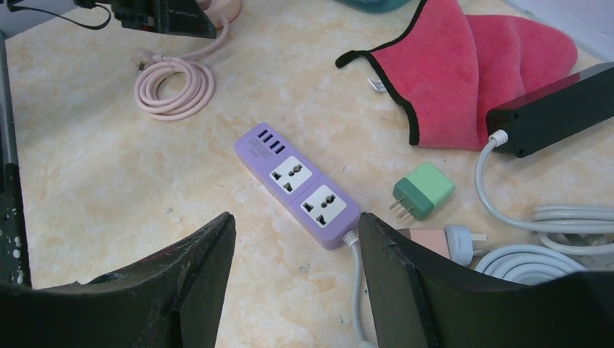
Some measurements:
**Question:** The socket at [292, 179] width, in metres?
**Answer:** 0.052 m

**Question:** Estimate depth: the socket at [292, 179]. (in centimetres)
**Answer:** 32.4 cm

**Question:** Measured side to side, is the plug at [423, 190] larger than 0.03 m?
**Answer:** yes

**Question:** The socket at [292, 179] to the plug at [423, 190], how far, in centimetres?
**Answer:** 12.9 cm

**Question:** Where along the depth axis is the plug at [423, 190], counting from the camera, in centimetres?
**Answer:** 30.4 cm

